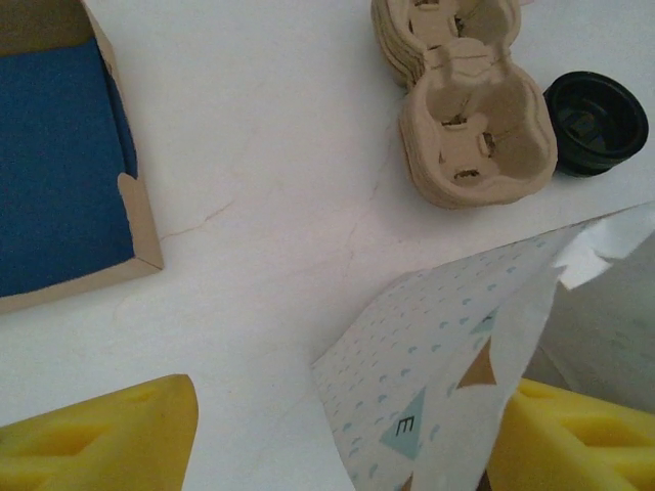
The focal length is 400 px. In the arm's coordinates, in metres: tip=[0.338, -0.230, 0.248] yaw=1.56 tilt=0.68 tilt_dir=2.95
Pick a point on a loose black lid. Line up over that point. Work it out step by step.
Loose black lid: pixel (596, 123)
Going straight down, the gripper lands at: (293, 354)
Error right in the image ≈ 0.269 m
Error up in the image ≈ 0.197 m
Image right, in the arm's axes = (cos(yaw), sin(yaw)) = (cos(1.56), sin(1.56)) = (0.011, 1.000)
Image up, in the arm's axes = (-sin(yaw), cos(yaw)) = (-1.000, 0.011)
Move = error right · image right + error up · image up = 0.269 · (0.011, 1.000) + 0.197 · (-1.000, 0.011) = (-0.194, 0.271) m
New position = tip + move = (0.338, -0.230) + (-0.194, 0.271) = (0.144, 0.041) m
Distance to move = √((-0.194)² + 0.271²) = 0.333 m
Lined up before the move (within 0.02 m)? 0.333 ≥ 0.02, so no
